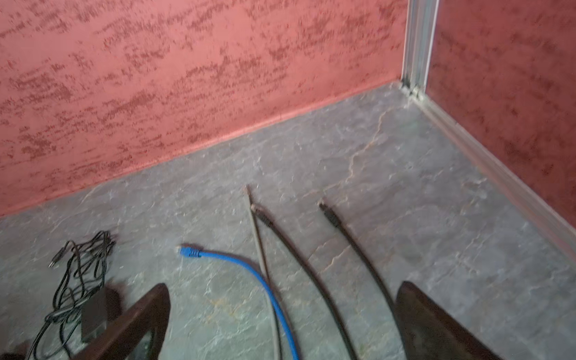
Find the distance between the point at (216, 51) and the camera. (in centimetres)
38.3cm
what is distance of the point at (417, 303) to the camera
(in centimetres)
8.3cm
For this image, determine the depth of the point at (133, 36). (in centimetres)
34.5cm
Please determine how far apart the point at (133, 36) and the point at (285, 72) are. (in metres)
0.256m
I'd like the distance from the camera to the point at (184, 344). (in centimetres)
27.8cm
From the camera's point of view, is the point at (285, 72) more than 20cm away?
yep
